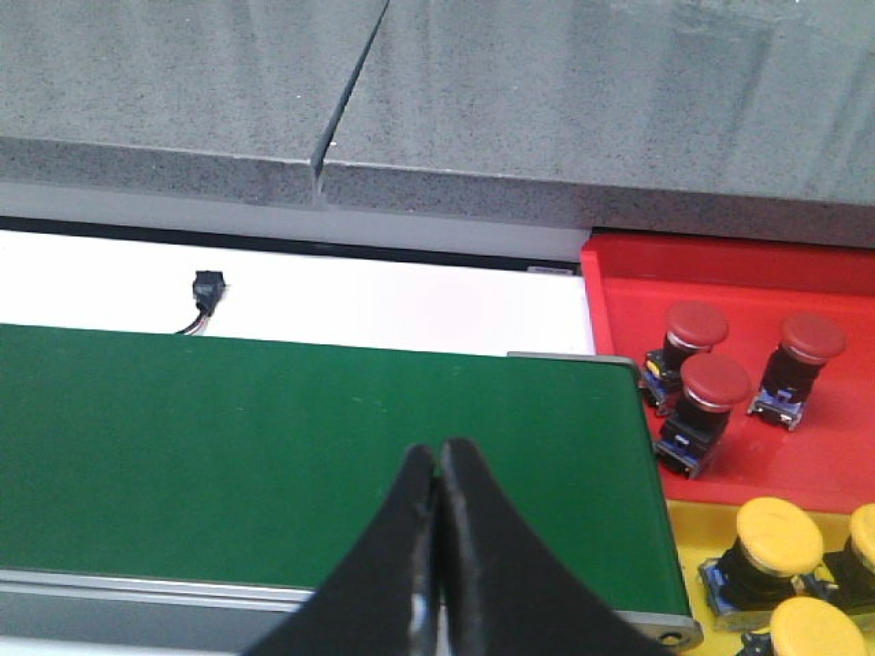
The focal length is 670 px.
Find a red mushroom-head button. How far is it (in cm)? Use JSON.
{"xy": [812, 338], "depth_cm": 41.5}
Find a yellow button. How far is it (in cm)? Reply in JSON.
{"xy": [782, 540], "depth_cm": 31.3}
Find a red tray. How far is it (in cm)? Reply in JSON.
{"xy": [818, 465], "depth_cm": 43.2}
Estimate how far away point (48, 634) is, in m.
0.33
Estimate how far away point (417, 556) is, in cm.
8.0
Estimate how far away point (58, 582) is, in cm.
29.8
